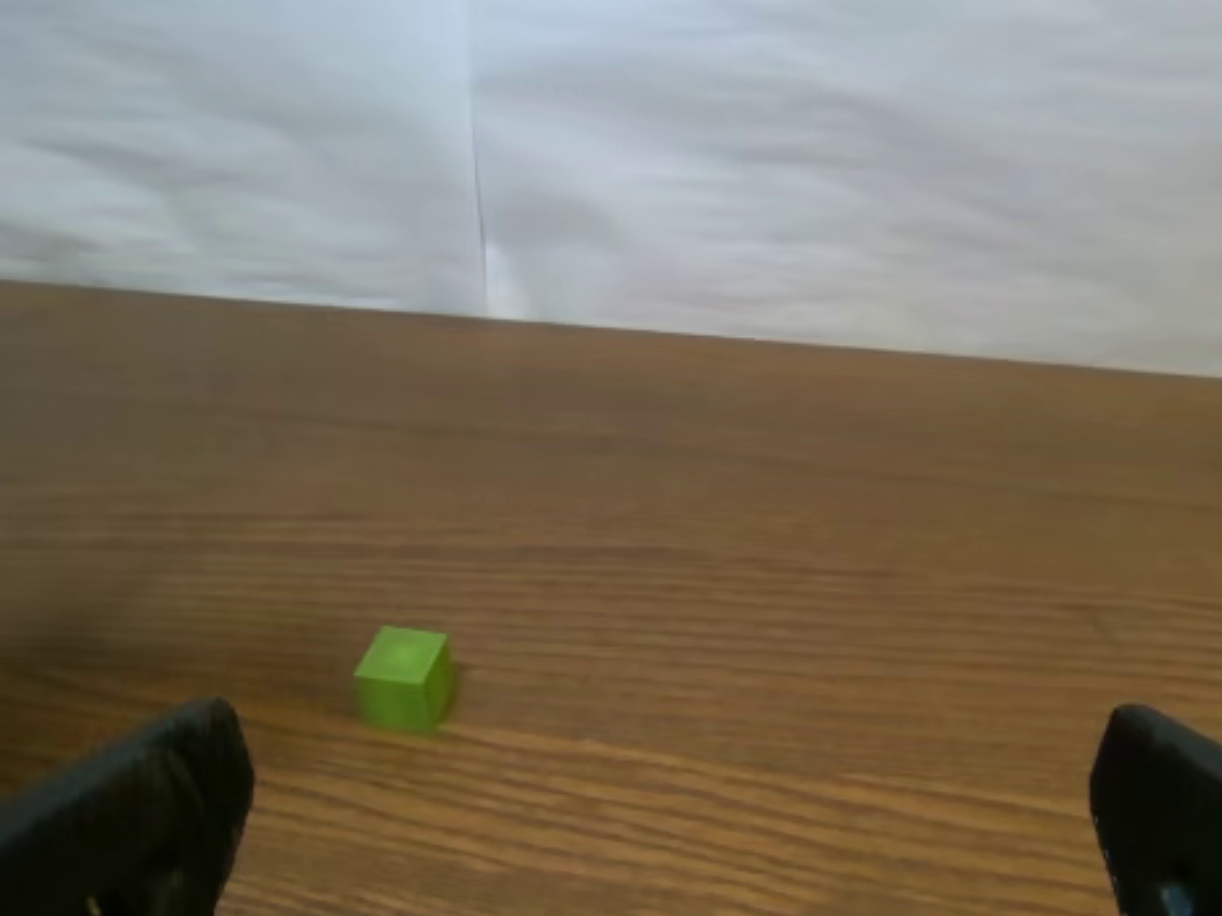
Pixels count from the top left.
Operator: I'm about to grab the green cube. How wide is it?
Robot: 3.6 cm
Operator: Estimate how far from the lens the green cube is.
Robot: 30.6 cm
